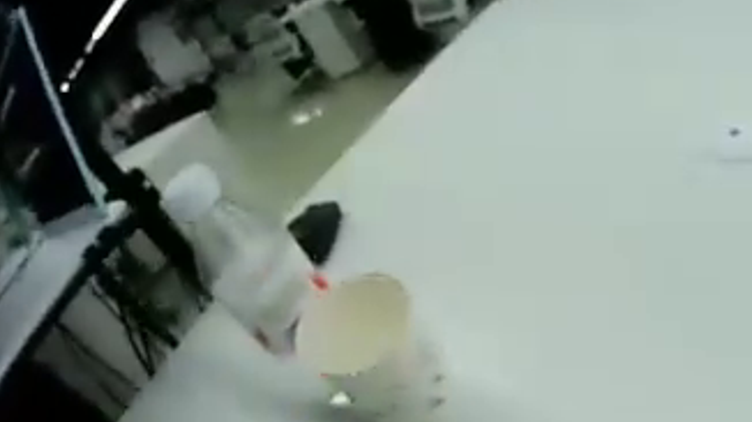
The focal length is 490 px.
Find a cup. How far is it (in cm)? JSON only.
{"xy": [358, 335], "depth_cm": 23.9}
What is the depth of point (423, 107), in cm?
64.8
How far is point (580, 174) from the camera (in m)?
0.37
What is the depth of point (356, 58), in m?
3.55
